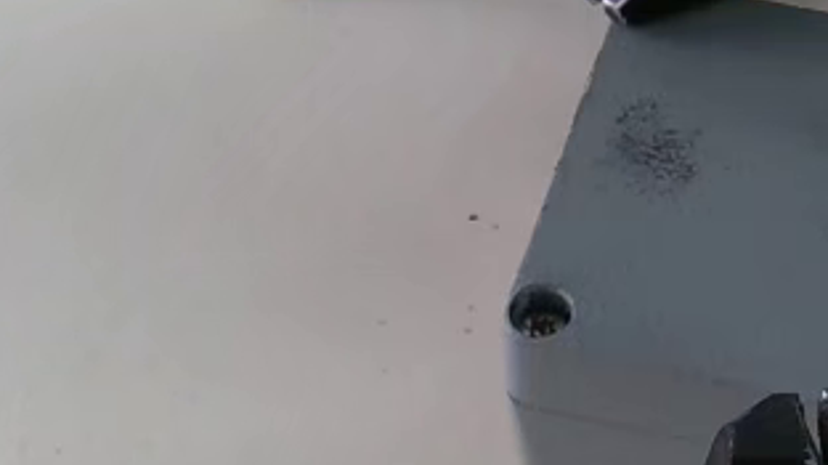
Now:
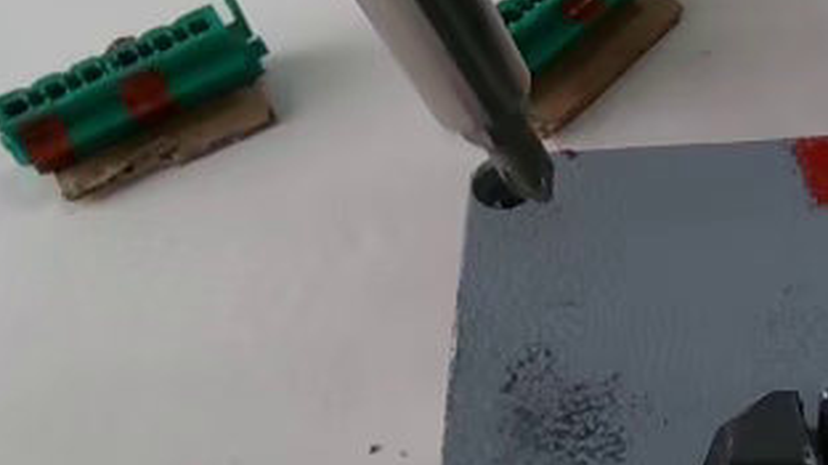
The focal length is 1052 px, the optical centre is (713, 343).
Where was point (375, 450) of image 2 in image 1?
[474, 218]
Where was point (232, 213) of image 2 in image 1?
[400, 23]
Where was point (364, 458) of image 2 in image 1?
[467, 221]
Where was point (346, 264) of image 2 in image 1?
[482, 81]
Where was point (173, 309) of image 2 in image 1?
[339, 80]
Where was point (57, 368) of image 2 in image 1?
[239, 99]
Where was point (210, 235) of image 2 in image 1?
[380, 34]
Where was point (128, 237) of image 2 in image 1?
[315, 21]
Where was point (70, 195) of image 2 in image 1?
out of view
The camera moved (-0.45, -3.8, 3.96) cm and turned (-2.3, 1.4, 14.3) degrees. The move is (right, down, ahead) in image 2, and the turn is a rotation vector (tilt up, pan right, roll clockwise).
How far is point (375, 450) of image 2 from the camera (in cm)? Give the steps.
Match in image 1: (474, 218)
Lens distortion: small
With the camera's turn undone = (474, 218) rotated by (2.3, -1.4, -14.3) degrees = (417, 241)
Disparity in y = 241 - 450 = -209 px
Pixels from centre = 241 - 343 = -102 px
Depth = (focal length * move down - pixels from centre * move ahead) / disparity = (1052 * (-3.8) - (-102) * 3.96) / (-209) = (-3997.6 - (-403.92)) / (-209) = -3593.68 / (-209) = 17.2 cm
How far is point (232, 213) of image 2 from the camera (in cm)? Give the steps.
Match in image 1: (400, 23)
Lens distortion: small
With the camera's turn undone = (400, 23) rotated by (2.3, -1.4, -14.3) degrees = (292, 67)
Disparity in y = 67 - 213 = -146 px
Pixels from centre = 67 - 343 = -276 px
Depth = (focal length * move down - pixels from centre * move ahead) / disparity = (1052 * (-3.8) - (-276) * 3.96) / (-146) = (-3997.6 - (-1092.96)) / (-146) = -2904.64 / (-146) = 19.9 cm
